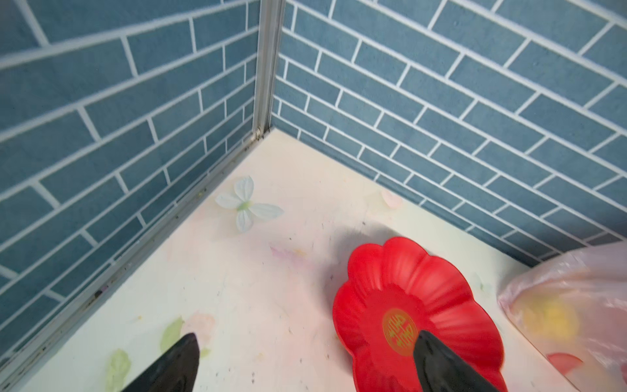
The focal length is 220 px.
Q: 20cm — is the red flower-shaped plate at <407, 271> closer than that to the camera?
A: nope
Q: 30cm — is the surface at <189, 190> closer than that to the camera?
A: nope
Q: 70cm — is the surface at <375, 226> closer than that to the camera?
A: yep
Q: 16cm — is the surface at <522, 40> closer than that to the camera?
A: nope
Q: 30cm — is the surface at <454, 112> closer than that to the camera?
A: nope
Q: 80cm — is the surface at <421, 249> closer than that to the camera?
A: yep
